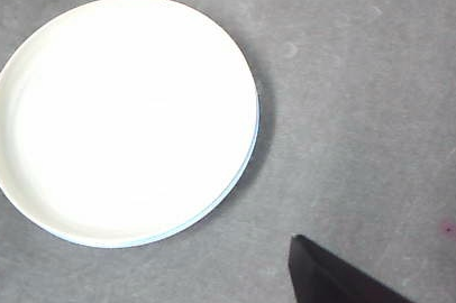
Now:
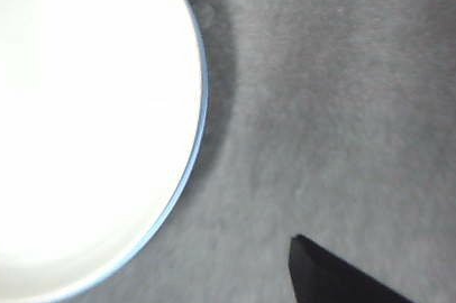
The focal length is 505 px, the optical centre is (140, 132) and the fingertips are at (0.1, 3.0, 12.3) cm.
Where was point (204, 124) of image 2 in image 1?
[252, 151]
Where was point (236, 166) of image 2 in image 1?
[269, 183]
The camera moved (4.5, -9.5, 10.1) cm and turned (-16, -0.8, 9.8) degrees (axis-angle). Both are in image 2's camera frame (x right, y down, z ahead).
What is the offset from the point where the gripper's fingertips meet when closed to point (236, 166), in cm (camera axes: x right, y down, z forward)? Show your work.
Same point in image 1: (269, 183)
Lens distortion: small
Corrected for the turn = (269, 183) rotated by (16, 0.8, -9.8) degrees = (274, 17)
Disparity in y = 17 − 166 = -149 px
Pixels from centre = 17 − 132 = -115 px
Depth = (focal length × move down − pixels from centre × move ahead) / disparity = (505 × (-9.5) − (-115) × 10.1) / (-149) = (-4797.5 − (-1161.5)) / (-149) = -3636 / (-149) = 24.4 cm
Right of the camera = (x − centre x) × depth / focal length = (236 − 140) × 24.4 / 505 = 4.6 cm
Down from the camera = (y − centre y) × depth / focal length = (166 − 132) × 24.4 / 505 = 1.6 cm
From the fingertips = (right, down, depth) − fingertips = (4.6, 1.6, 24.4) − (0.1, 3.0, 12.3) = (4.5, -1.4, 12.1) cm
Between the fingers? no
